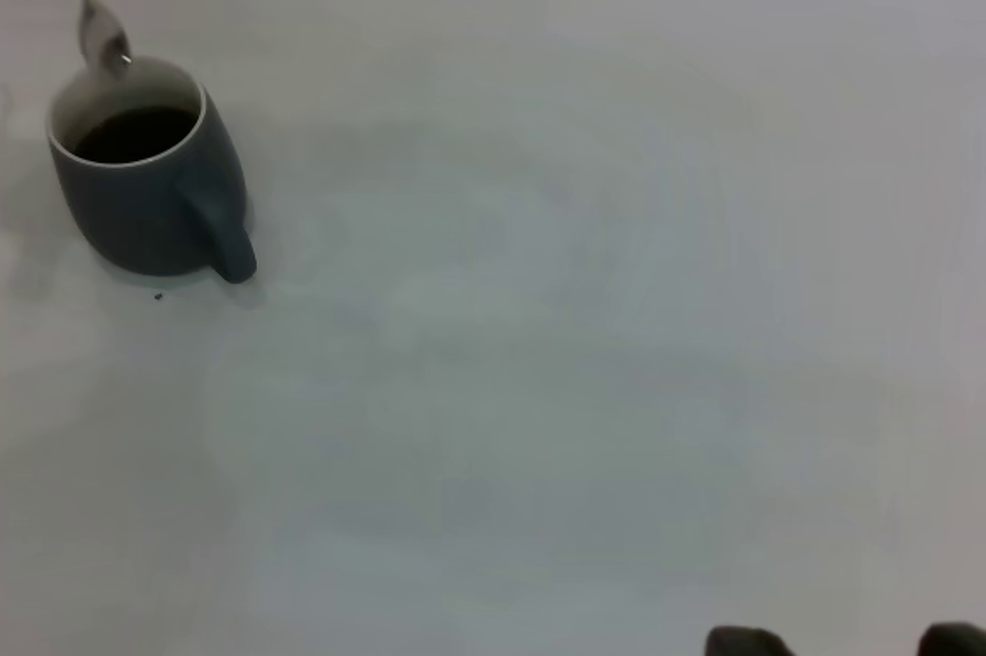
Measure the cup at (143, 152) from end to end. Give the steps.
Physical size ~ 10.7 cm
Endpoints: (124, 76), (175, 273)
Size in the image = sqrt((175 - 124)**2 + (273 - 76)**2) = 203 px
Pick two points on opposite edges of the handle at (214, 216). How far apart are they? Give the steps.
Physical size ~ 7.0 cm
Endpoints: (192, 168), (244, 281)
Size in the image = sqrt((244 - 192)**2 + (281 - 168)**2) = 124 px
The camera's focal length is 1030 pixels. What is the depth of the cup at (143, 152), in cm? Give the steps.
Depth = focal length * physical size / size in the image = 1030 * 10.7 / 203 = 54.3 cm
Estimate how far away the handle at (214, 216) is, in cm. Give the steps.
Depth = focal length * physical size / size in the image = 1030 * 7.0 / 124 = 58.1 cm
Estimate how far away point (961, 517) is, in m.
0.52
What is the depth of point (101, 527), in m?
0.51
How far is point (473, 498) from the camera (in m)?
0.52
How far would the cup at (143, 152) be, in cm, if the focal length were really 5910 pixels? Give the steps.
Depth = focal length * physical size / size in the image = 5910 * 10.7 / 203 = 311.5 cm
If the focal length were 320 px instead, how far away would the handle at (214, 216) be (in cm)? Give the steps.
Depth = focal length * physical size / size in the image = 320 * 7.0 / 124 = 18.1 cm
